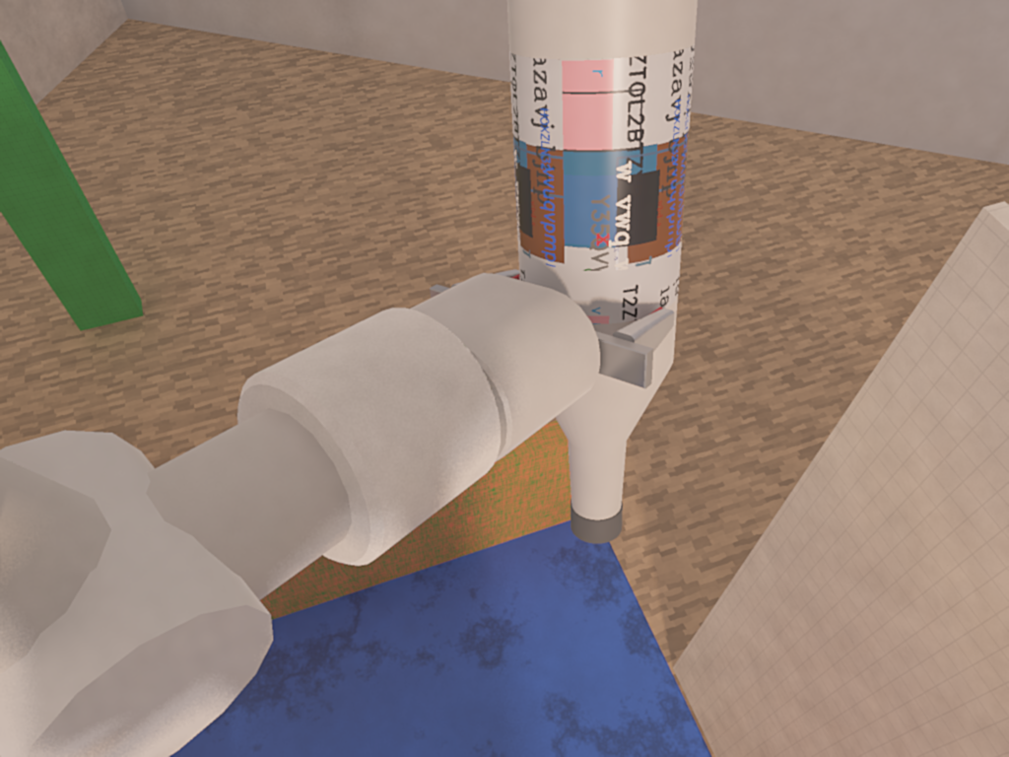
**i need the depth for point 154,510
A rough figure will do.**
That's 206 mm.

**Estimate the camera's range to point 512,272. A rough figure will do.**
Somewhere near 384 mm.

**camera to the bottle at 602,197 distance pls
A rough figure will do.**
311 mm or so.

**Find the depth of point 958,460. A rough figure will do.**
667 mm from the camera.

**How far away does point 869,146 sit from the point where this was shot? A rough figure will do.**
About 2568 mm.

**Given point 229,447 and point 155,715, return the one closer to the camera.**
It's point 155,715.

